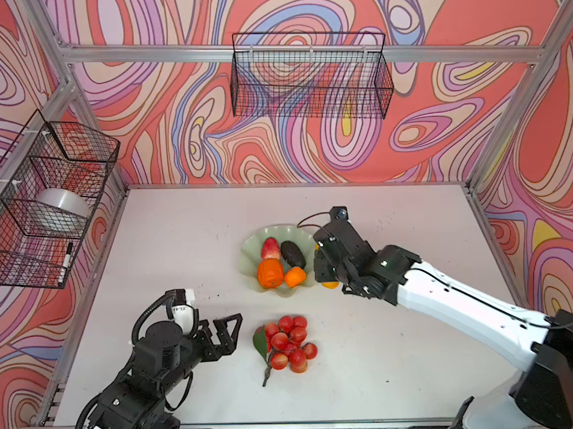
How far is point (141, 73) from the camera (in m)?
0.98
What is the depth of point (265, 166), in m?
1.23
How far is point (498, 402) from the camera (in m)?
0.55
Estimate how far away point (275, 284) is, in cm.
96.1
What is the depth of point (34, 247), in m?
0.76
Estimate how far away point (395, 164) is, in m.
1.23
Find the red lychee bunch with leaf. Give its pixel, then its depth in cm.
(282, 344), 82.5 cm
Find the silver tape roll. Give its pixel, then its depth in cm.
(57, 204), 75.5 cm
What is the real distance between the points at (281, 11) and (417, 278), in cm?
70.9
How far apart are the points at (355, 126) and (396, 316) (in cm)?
57.2
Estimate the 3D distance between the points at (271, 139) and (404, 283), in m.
0.74
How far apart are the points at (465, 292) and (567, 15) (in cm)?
78.8
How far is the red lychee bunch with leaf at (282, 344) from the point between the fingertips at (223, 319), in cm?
15.3
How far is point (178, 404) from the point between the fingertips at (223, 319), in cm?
18.1
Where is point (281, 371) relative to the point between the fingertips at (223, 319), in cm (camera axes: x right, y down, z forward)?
12.3, 12.9, 5.1
